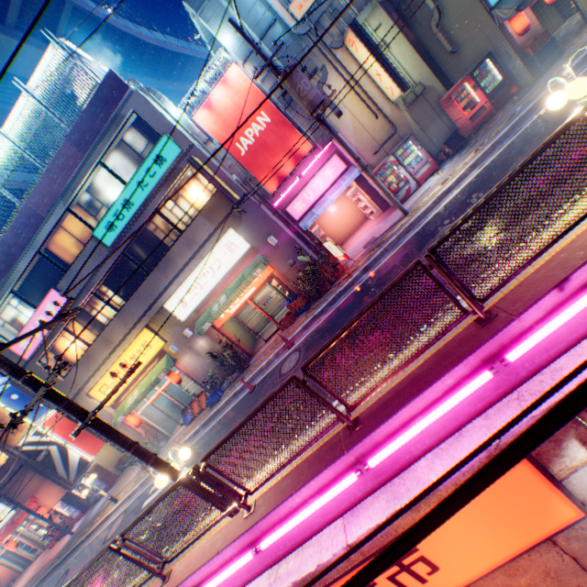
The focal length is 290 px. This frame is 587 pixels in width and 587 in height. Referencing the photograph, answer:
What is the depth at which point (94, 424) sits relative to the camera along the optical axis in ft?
18.0

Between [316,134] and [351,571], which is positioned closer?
[351,571]

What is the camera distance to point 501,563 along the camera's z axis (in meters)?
4.46

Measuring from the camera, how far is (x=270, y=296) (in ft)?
59.3

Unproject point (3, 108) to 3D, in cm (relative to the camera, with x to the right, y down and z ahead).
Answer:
(-2160, -1375, 2184)

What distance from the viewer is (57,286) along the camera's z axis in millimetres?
14719

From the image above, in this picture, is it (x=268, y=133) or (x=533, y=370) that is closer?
(x=533, y=370)

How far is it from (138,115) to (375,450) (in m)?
14.9

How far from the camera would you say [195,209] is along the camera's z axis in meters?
14.1

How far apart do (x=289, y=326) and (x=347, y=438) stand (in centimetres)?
1026

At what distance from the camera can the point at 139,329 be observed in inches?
603

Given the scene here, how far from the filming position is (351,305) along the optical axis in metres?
11.2

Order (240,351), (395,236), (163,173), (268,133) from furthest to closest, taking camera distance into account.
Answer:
(240,351)
(268,133)
(163,173)
(395,236)

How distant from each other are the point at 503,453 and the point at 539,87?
52.3 feet

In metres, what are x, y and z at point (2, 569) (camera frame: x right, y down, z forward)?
(-24.82, 23.49, 25.02)

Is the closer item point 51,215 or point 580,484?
point 580,484

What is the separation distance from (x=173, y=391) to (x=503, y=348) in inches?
820

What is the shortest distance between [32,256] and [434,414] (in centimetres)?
1801

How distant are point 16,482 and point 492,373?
33.0 meters

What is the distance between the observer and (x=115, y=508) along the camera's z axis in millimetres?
16609

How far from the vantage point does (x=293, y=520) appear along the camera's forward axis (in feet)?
15.0

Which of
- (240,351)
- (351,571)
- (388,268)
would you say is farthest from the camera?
(240,351)

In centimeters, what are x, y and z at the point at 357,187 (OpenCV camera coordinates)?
(344, -572, 1585)
